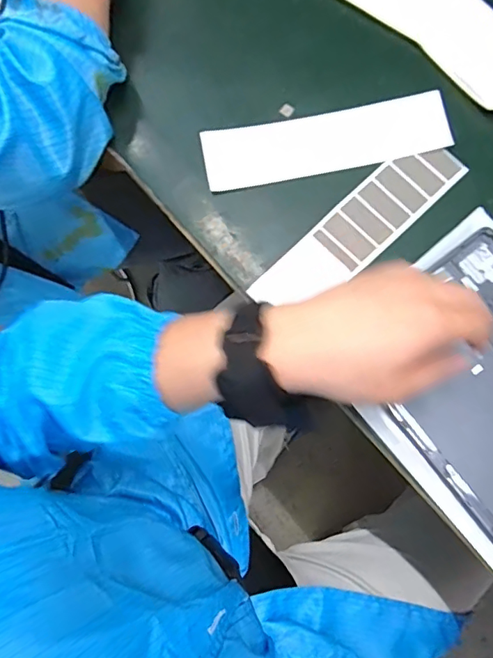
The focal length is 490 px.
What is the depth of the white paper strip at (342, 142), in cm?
44.3
